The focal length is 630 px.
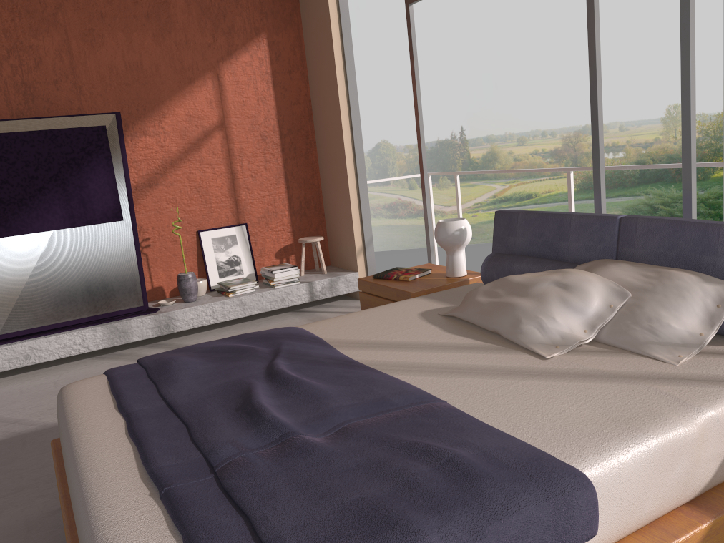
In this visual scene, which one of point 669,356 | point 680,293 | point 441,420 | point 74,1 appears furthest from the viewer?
point 74,1

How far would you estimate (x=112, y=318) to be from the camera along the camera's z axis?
4.99m

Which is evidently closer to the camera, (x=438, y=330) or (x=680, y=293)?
(x=680, y=293)

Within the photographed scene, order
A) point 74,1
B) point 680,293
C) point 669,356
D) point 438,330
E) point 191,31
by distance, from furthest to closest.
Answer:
1. point 191,31
2. point 74,1
3. point 438,330
4. point 680,293
5. point 669,356

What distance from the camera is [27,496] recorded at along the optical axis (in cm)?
287

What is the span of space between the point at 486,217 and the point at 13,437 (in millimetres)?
19888

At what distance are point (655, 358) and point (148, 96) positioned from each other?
181 inches

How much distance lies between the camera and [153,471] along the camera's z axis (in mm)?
1695

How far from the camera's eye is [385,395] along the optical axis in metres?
2.04

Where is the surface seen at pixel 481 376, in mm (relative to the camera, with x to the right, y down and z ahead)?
(410, 360, 2169)

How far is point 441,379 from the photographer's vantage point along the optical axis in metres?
2.18

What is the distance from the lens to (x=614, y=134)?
20.9m

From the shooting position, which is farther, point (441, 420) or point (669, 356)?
point (669, 356)

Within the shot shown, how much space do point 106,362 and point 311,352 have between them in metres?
2.86

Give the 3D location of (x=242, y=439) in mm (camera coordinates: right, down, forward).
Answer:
(-338, 478, 1803)

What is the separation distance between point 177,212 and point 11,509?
285 centimetres

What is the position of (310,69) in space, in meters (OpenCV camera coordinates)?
(-0.49, -1.90, 5.94)

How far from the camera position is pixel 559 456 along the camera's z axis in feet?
5.24

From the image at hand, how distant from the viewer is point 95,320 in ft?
16.2

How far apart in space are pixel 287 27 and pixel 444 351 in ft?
14.3

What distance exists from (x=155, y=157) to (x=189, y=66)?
843mm

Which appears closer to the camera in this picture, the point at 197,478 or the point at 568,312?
the point at 197,478

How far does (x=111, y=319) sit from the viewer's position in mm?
4962
